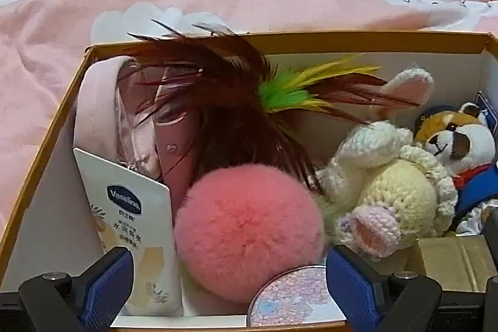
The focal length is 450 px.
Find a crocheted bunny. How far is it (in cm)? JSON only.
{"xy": [388, 192], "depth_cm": 24.9}
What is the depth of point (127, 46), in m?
0.298
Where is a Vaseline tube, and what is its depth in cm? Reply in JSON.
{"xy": [137, 234], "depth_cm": 22.0}
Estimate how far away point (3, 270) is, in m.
0.161
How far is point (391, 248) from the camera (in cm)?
23.9
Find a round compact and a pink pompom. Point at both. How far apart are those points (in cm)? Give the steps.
Round compact: pixel (291, 304), depth ≈ 22.1 cm
Pink pompom: pixel (249, 228), depth ≈ 23.5 cm
Gap in the image plane ≈ 4.3 cm
Depth gap = 23.5 − 22.1 = 1.4 cm
Total distance = √(gap in the image plane² + depth gap²) = √(4.3² + 1.4²) = 4.5 cm
